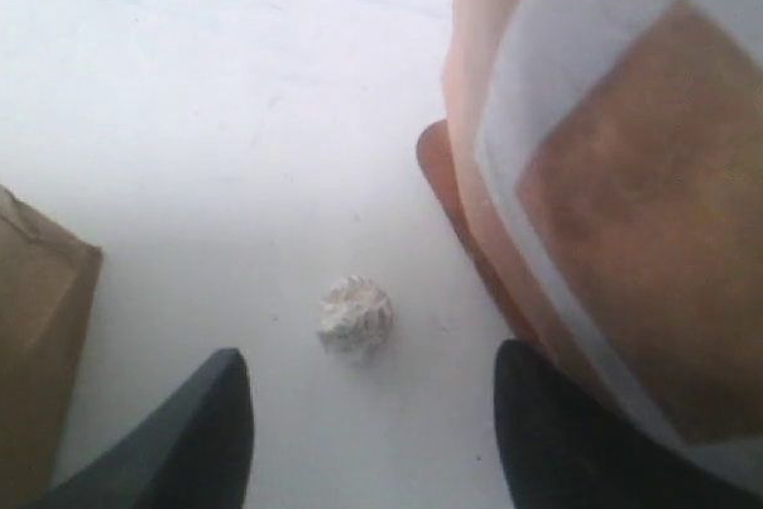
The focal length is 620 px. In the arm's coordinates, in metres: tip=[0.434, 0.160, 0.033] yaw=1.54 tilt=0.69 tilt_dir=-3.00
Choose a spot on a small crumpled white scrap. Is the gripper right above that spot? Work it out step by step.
Small crumpled white scrap: pixel (355, 316)
Going straight down, the gripper lands at: (367, 409)
Error right in the image ≈ -0.004 m
Error up in the image ≈ 0.022 m
Image right, in the arm's axes = (cos(yaw), sin(yaw)) = (cos(1.54), sin(1.54)) = (0.031, 1.000)
Image up, in the arm's axes = (-sin(yaw), cos(yaw)) = (-1.000, 0.031)
Move = error right × image right + error up × image up = -0.004 × (0.031, 1.000) + 0.022 × (-1.000, 0.031) = (-0.022, -0.003) m
Target = tip + move = (0.434, 0.160) + (-0.022, -0.003) = (0.412, 0.157) m
Length of the move = √((-0.022)² + (-0.003)²) = 0.022 m
Lined up (within 0.02 m)? 0.022 ≥ 0.02, so no
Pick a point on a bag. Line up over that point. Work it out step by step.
Bag: pixel (5, 341)
Going straight down, the gripper lands at: (367, 409)
Error right in the image ≈ -0.080 m
Error up in the image ≈ 0.015 m
Image right, in the arm's axes = (cos(yaw), sin(yaw)) = (cos(1.54), sin(1.54)) = (0.031, 1.000)
Image up, in the arm's axes = (-sin(yaw), cos(yaw)) = (-1.000, 0.031)
Move = error right × image right + error up × image up = -0.080 × (0.031, 1.000) + 0.015 × (-1.000, 0.031) = (-0.017, -0.080) m
Target = tip + move = (0.434, 0.160) + (-0.017, -0.080) = (0.417, 0.080) m
Length of the move = √((-0.017)² + (-0.080)²) = 0.082 m
Lined up to begin with (within 0.02 m)? 0.082 ≥ 0.02, so no
